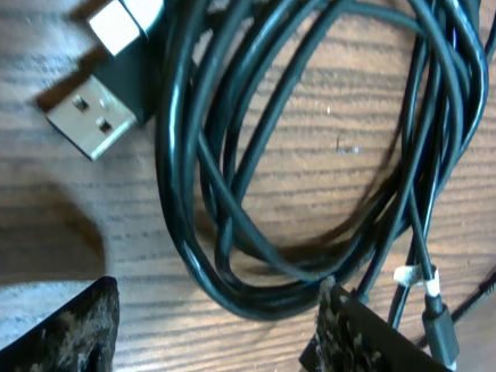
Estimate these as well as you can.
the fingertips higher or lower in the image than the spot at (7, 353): higher
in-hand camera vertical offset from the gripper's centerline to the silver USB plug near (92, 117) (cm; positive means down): -4.9
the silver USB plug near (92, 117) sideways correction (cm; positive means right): -2.5
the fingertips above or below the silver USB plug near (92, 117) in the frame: below
